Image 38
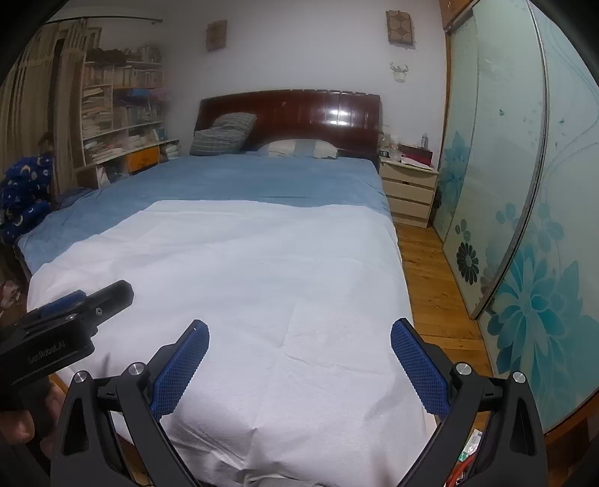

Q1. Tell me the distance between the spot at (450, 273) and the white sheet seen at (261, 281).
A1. Approx. 4.5 ft.

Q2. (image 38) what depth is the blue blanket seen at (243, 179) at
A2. Approx. 3.5 ft.

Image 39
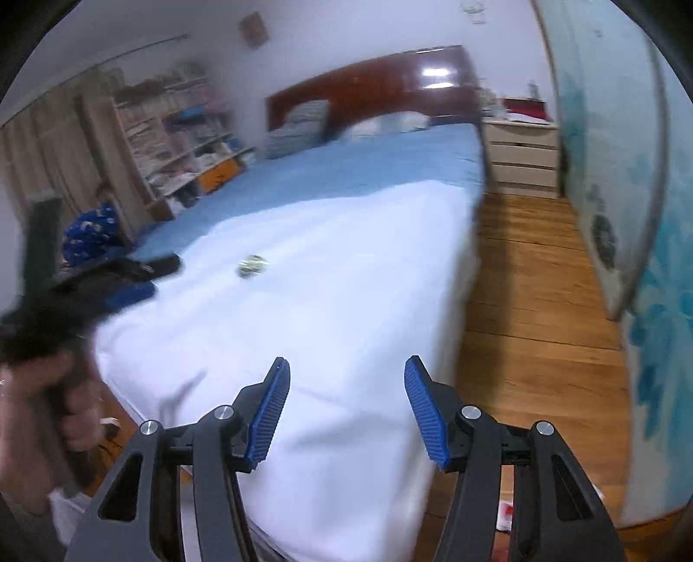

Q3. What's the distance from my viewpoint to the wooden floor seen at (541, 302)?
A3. Approx. 2.6 ft.

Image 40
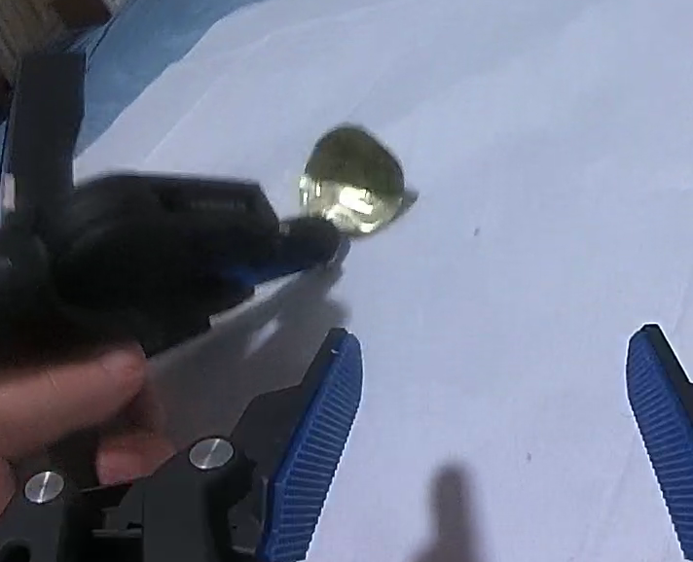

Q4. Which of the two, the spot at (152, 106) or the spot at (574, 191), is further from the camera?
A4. The spot at (152, 106).

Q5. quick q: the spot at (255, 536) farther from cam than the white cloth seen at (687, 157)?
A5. No.

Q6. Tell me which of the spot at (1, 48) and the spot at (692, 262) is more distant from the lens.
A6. The spot at (1, 48).

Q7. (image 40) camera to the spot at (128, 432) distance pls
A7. Approx. 0.6 ft.

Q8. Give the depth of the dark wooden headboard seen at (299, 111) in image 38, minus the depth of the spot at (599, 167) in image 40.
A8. 5.7 ft.

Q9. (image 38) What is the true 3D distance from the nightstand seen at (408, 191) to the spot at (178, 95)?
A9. Approx. 9.5 ft.

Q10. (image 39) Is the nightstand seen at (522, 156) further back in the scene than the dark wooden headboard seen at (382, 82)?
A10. No.

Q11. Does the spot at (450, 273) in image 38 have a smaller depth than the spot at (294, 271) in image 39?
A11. No.

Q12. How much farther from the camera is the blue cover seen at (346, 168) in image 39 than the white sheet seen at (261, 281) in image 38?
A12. 1.9 ft.

